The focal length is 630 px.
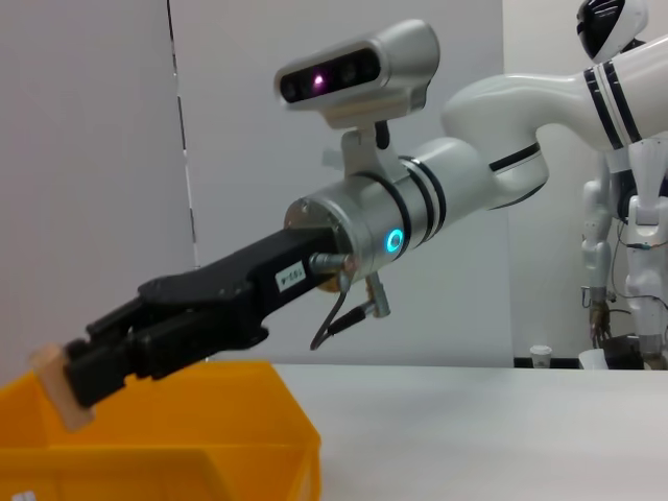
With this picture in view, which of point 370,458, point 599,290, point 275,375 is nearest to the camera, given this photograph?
point 275,375

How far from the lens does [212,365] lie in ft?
1.51

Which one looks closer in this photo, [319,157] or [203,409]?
[203,409]

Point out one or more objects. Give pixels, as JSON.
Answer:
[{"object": "eraser", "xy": [62, 380]}]

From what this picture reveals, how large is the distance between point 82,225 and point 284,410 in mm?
293

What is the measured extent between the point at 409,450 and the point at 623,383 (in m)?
0.26

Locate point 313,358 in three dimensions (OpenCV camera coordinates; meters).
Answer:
(-0.017, 0.136, 0.824)

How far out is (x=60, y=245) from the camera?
584 millimetres

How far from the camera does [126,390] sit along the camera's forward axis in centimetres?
47.2

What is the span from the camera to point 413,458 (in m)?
0.55

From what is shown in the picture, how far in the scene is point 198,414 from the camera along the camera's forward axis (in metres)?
0.47

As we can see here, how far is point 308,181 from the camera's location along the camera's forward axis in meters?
0.79

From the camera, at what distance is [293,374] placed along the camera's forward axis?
782 mm

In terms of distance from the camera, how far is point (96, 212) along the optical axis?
2.084ft

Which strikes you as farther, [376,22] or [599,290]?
[599,290]

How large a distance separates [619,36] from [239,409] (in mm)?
1830

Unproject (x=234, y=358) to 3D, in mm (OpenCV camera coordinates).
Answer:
(-123, 140, 846)

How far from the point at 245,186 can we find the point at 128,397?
1.263ft
